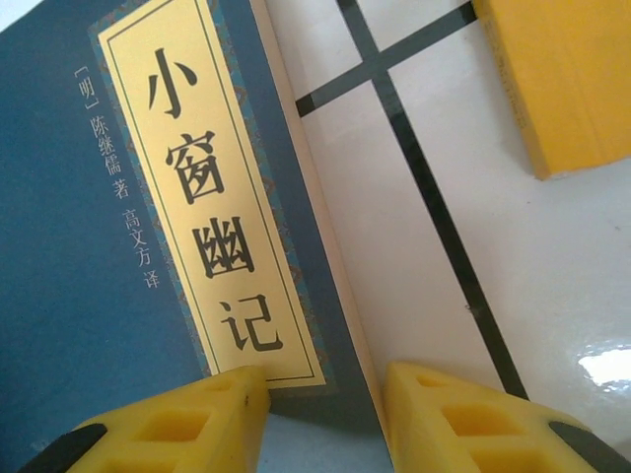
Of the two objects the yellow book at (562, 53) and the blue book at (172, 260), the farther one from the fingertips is the yellow book.
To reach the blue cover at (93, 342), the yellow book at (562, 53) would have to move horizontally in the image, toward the left.
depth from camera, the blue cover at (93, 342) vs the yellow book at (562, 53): farther
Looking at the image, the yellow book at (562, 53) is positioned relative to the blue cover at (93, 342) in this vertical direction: up.
